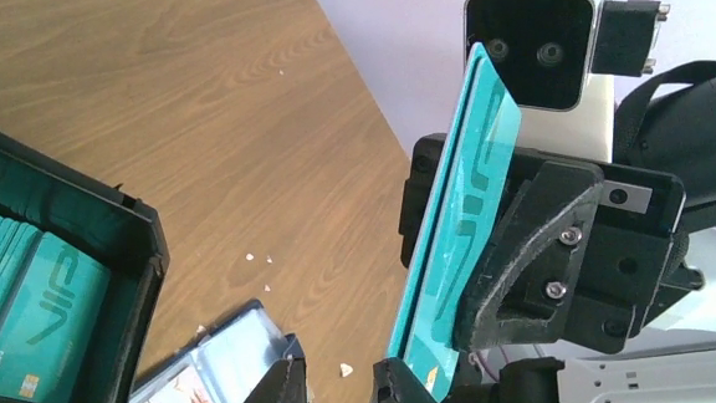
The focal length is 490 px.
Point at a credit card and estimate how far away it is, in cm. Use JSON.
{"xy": [32, 357], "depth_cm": 25.8}
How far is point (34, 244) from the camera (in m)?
0.27
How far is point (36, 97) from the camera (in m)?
0.32
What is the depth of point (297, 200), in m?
0.49
